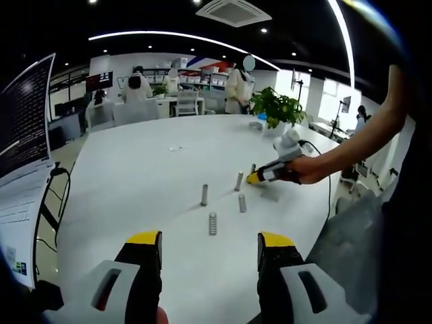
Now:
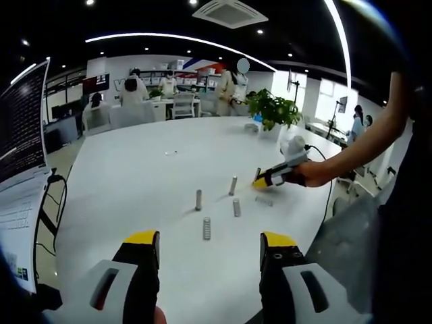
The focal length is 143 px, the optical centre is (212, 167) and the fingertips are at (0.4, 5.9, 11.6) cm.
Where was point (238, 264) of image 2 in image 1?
[243, 260]
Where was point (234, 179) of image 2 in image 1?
[240, 175]
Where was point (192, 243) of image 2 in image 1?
[197, 238]
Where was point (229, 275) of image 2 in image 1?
[232, 271]
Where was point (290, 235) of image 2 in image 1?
[288, 236]
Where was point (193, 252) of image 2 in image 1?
[197, 247]
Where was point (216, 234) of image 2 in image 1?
[221, 229]
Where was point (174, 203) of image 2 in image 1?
[178, 199]
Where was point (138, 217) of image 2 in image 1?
[142, 212]
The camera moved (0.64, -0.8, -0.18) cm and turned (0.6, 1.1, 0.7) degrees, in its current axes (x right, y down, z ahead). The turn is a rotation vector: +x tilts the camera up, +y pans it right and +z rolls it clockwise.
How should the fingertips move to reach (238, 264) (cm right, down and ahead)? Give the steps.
In image 1: (243, 260)
Lens distortion: too large to triangulate
Depth by eye ≈ 21.9 cm
Right of the camera ≈ 4.9 cm
Down from the camera ≈ 17.9 cm
From the fingertips = (right, down, depth) - fingertips = (4.9, 17.9, 21.9) - (0.4, 5.9, 11.6) = (4.5, 12.0, 10.3) cm
Between the fingers? no
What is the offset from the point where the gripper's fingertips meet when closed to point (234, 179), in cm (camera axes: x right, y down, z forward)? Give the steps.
In image 1: (240, 175)
Lens distortion: small
Without the rotation = (240, 175) rotated by (-0.6, -1.1, -0.7) degrees = (237, 176)
Parallax in x = 237 - 234 = 3 px, too small to triangulate
Depth by eye ≈ 36.8 cm
Right of the camera = (x - centre x) * depth / focal length = (234 - 212) * 36.8 / 143 = 5.7 cm
Down from the camera = (y - centre y) * depth / focal length = (179 - 167) * 36.8 / 143 = 3.1 cm
From the fingertips = (right, down, depth) - fingertips = (5.7, 3.1, 36.8) - (0.4, 5.9, 11.6) = (5.3, -2.8, 25.2) cm
Between the fingers? no
